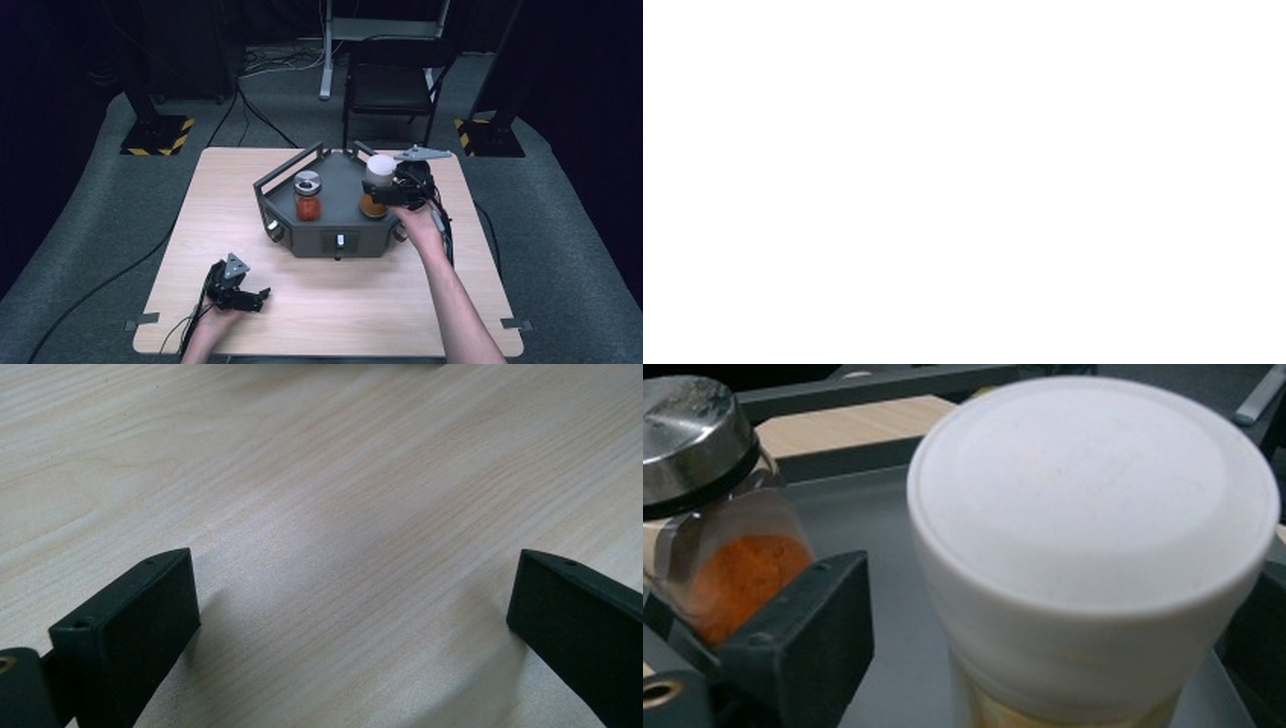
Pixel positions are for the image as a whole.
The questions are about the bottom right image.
- How far away does the white lid @ 1087,503 sit from the point where this was shot?
- 2.8 inches
- How much distance lies between the surface at 756,714 and the white lid @ 1087,503, point to point?
- 2.2 inches
- Depth check: is the surface at 772,408 in front of the surface at 708,481 from the camera's point of view? Write 1 for yes and 0 for no.
- 0
- How much farther than the surface at 756,714 is the surface at 694,562 from the camera?
- 3.7 inches
- Find which of the surface at 1109,481 and the surface at 713,546 lies farther from the camera.
- the surface at 713,546
- Please compute the straight-line distance between the surface at 694,562 and the surface at 772,408.
- 4.6 inches
- Compute the depth of the surface at 1087,403 in camera coordinates.
- 3.5 inches
